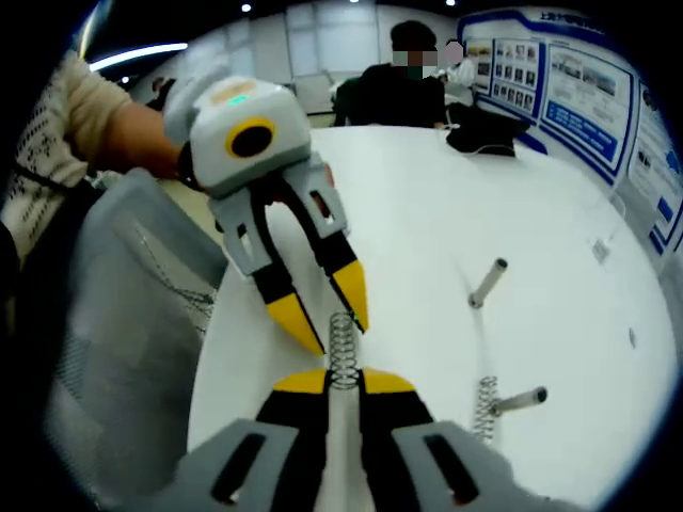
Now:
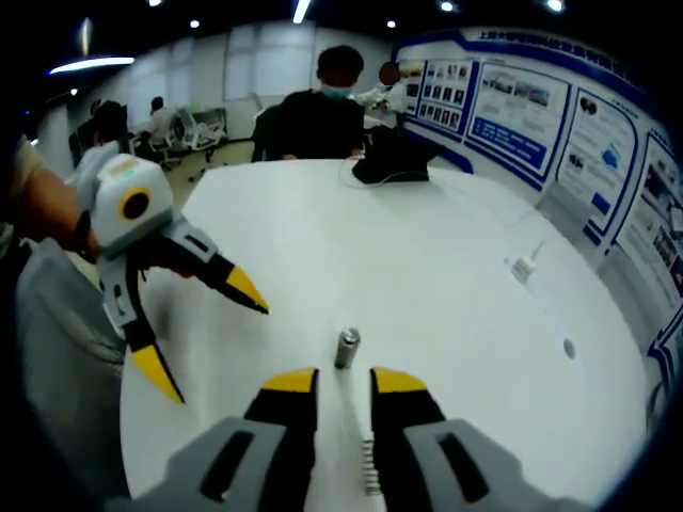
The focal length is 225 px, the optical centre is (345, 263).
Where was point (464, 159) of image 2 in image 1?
[540, 144]
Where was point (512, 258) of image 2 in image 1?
[592, 238]
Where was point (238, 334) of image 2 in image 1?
hidden
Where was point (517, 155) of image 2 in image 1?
[590, 144]
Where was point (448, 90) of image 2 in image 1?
[519, 70]
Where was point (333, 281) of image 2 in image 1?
[448, 229]
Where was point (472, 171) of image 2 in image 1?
[547, 156]
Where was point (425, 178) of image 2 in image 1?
[511, 154]
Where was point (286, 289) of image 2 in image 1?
[405, 231]
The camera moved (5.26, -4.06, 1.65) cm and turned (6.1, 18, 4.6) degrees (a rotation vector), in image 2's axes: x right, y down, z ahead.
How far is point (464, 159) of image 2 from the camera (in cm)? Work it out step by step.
Same point in image 1: (540, 144)
Lens distortion: too large to triangulate
Depth by eye ≈ 221.9 cm
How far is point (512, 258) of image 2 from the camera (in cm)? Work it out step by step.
Same point in image 1: (592, 238)
Lens distortion: too large to triangulate
Depth by eye ≈ 35.7 cm
